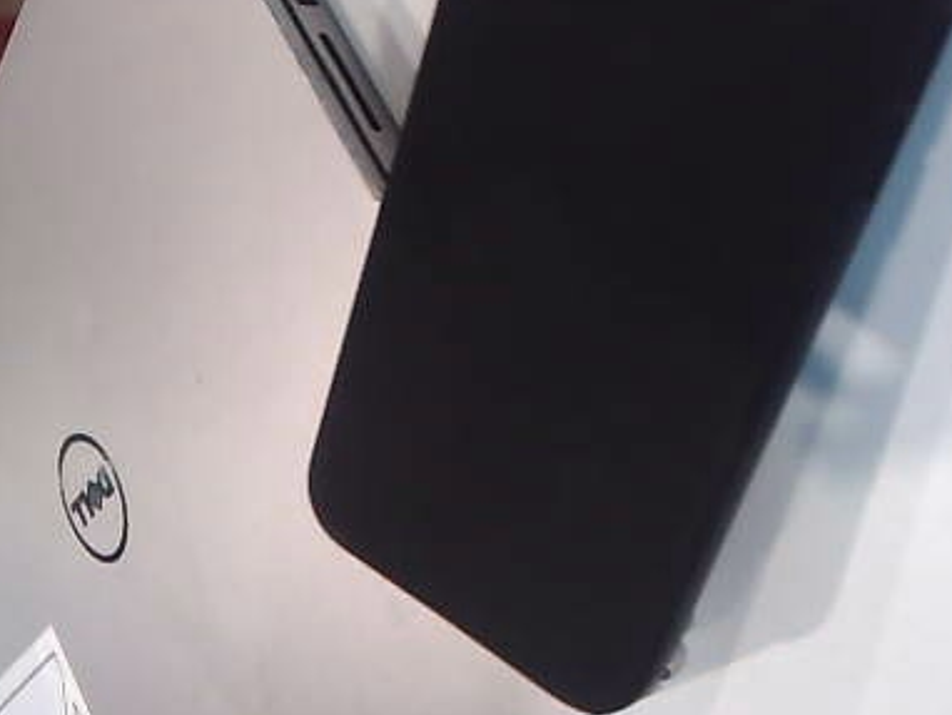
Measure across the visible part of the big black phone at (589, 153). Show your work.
True size ≈ 8.0 cm
Endpoints: (417, 81), (847, 262)
Size in pixels = √((847 - 417)² + (262 - 81)²) = 467 px
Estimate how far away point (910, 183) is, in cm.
16.8
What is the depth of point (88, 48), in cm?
29.1
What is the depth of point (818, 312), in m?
0.170
